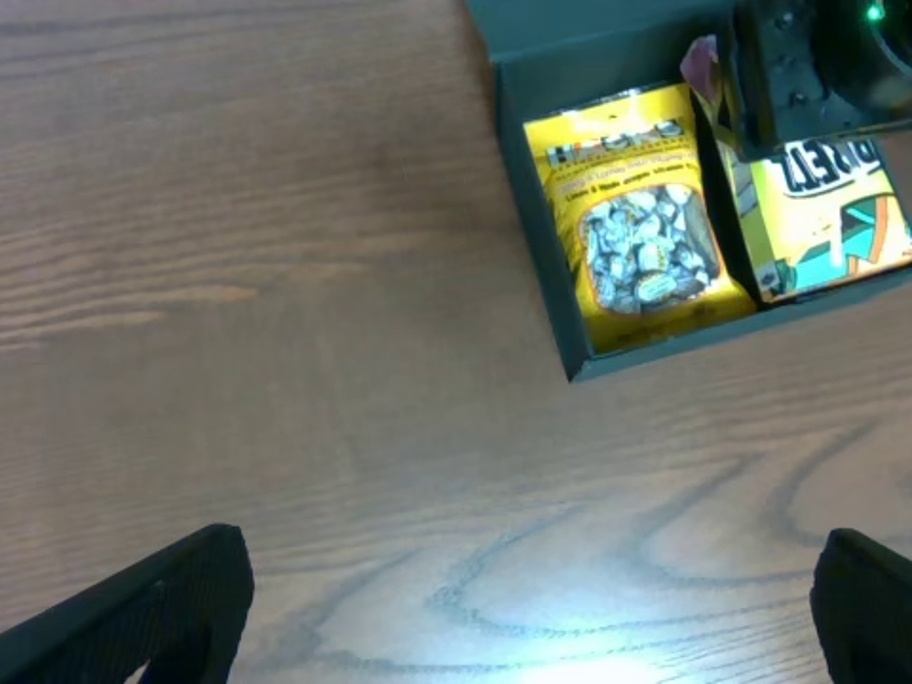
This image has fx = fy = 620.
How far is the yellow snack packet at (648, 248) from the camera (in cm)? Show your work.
True size ≈ 16.3 cm
Endpoints: (603, 101), (675, 335)
Apparent size = √((675 - 603)² + (335 - 101)²) = 245 px
Distance = focal length × true size / apparent size = 620 × 16.3 / 245 = 41.2 cm
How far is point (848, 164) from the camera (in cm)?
34.0
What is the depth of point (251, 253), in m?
0.403
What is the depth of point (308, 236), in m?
0.406
